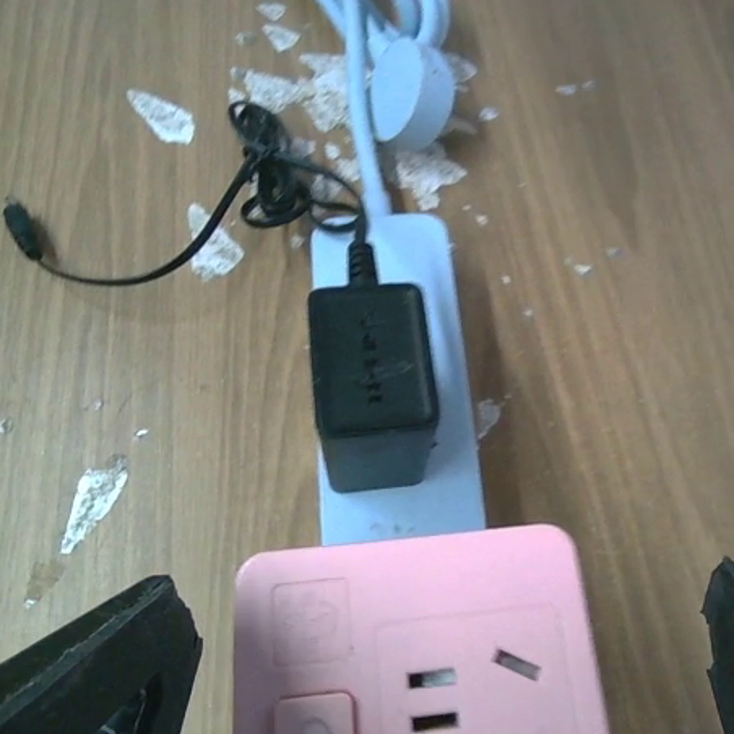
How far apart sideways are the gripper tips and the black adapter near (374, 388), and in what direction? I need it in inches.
Left by 0.6 in.
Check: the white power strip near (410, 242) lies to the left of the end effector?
Yes.
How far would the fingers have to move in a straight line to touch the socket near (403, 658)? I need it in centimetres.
1.4 cm.
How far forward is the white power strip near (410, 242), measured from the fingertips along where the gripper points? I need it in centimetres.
13.0 cm.
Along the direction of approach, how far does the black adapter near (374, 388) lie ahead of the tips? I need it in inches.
1.9 in.
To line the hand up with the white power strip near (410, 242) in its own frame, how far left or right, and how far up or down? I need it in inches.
Left by 0.5 in, up by 1.0 in.
